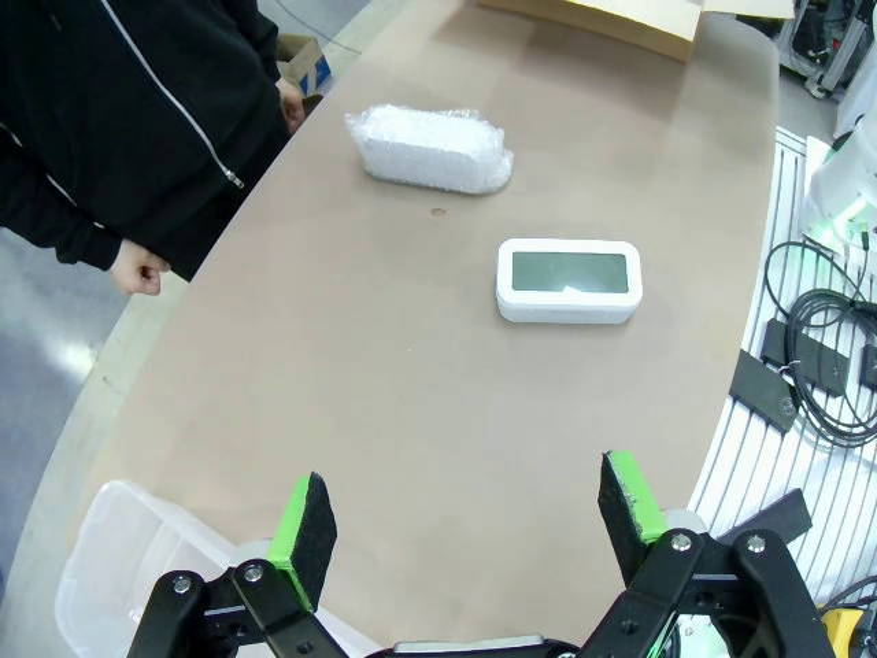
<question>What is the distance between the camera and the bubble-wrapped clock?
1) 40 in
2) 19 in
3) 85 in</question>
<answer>2</answer>
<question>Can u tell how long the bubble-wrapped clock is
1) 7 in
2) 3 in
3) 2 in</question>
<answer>1</answer>
